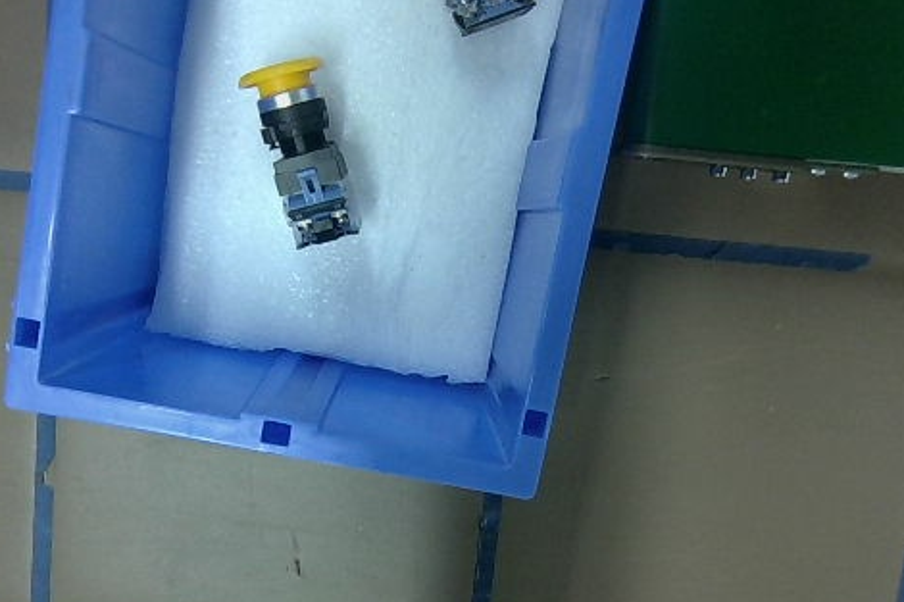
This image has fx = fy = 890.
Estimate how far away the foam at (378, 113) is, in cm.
40.5
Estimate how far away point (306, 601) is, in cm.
49.0
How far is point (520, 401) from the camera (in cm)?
34.7
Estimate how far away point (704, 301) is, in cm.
46.9
